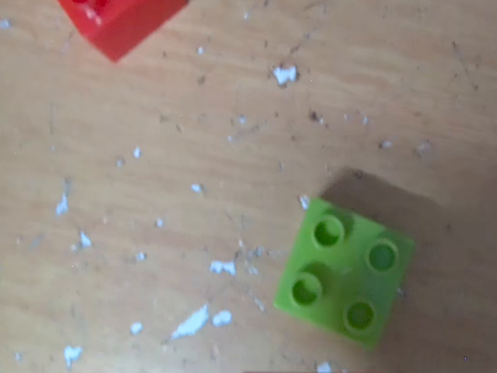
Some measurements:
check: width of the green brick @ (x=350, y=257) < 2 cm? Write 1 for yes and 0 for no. 0
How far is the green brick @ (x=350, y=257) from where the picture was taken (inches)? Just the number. 5.1
